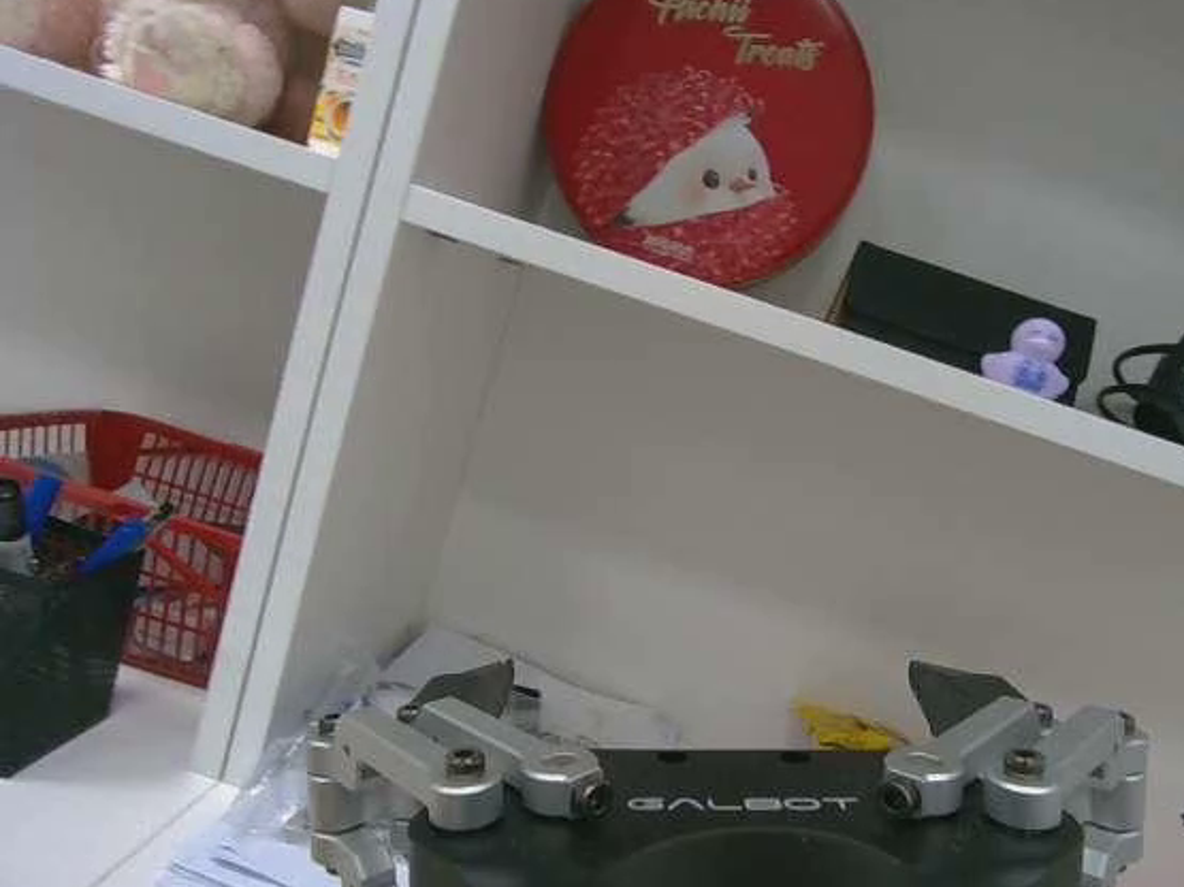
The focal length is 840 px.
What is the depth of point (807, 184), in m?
0.547
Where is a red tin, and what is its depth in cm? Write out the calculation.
Location: (709, 124)
Endpoints: (542, 128), (873, 128)
Apparent size = 873 - 542 = 331 px
Physical size ~ 21.7 cm
Depth = focal length * physical size / apparent size = 840 * 21.7 / 331 = 55.1 cm
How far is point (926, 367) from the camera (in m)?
0.404
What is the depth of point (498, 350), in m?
0.658
